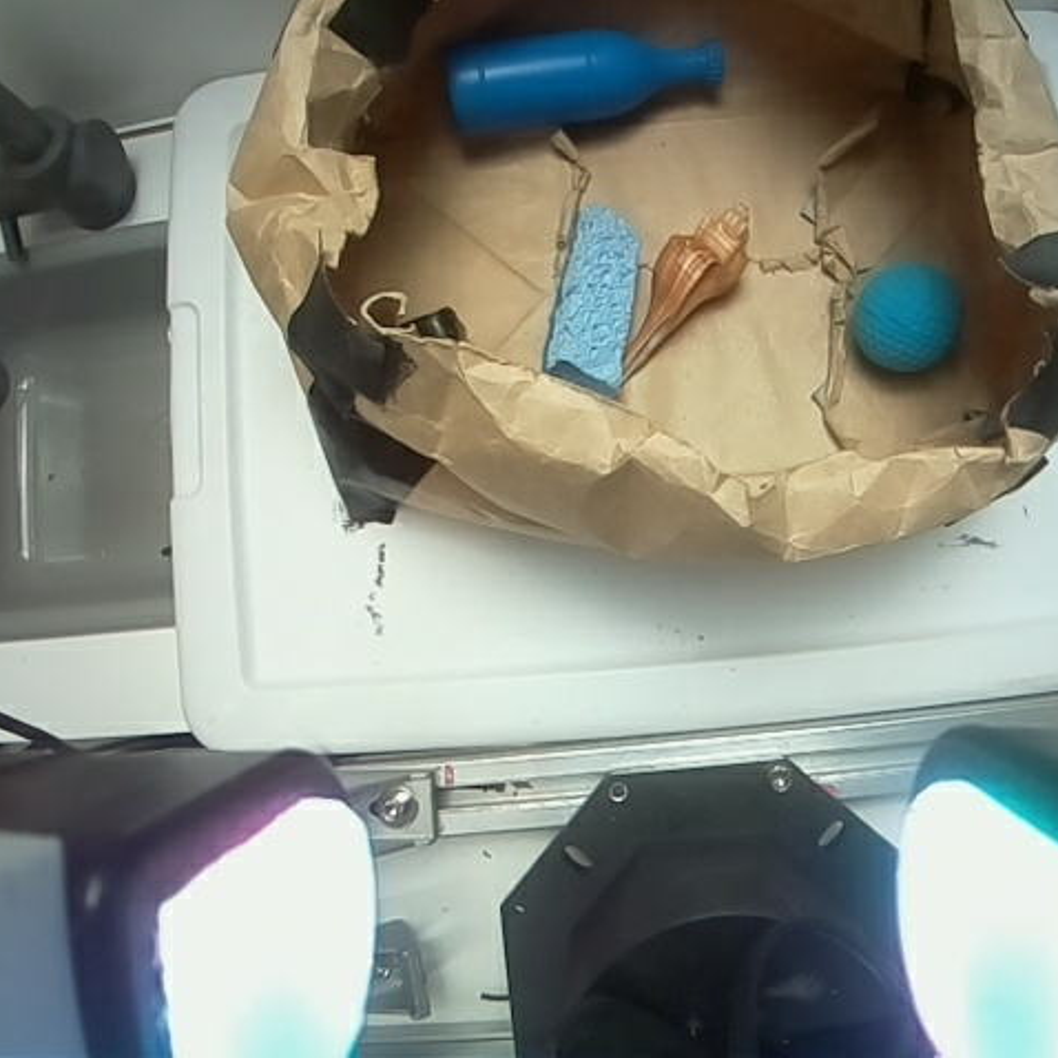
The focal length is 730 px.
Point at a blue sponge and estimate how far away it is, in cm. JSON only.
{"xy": [589, 339], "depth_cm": 26.8}
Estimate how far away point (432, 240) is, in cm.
29.8
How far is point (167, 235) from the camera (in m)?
0.306
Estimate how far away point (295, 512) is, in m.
0.284
